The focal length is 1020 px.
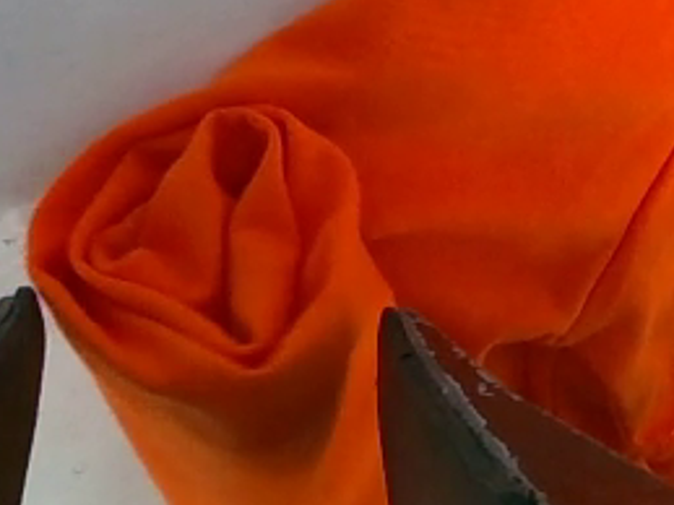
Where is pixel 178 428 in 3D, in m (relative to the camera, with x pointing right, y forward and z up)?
(-0.026, 0.164, -0.028)

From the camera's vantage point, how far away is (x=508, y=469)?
3.50 inches

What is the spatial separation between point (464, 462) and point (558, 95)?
10.6cm

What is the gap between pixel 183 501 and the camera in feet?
0.59

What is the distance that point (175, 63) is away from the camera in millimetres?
160

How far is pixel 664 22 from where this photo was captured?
0.19 meters

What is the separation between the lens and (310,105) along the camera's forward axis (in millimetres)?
169

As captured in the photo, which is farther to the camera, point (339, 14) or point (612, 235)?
point (612, 235)

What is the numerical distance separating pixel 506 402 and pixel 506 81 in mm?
86

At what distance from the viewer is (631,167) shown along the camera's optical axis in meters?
0.20

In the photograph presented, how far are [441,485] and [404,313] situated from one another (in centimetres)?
3.8

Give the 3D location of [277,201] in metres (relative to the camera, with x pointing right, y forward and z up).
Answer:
(-0.010, 0.161, 0.008)

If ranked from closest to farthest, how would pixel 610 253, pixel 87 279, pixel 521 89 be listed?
pixel 87 279, pixel 521 89, pixel 610 253

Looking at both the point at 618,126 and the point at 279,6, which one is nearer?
the point at 279,6

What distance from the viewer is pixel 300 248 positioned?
0.16 m

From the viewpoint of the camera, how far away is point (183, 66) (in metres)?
0.16

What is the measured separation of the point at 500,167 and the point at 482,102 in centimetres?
1.4

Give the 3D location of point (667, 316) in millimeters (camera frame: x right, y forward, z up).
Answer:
(69, 220, -13)

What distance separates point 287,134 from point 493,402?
0.230ft

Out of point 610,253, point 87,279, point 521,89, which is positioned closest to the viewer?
point 87,279

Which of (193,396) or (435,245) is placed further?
(435,245)

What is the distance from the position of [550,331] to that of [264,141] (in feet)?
0.25

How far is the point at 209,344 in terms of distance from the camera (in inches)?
6.19
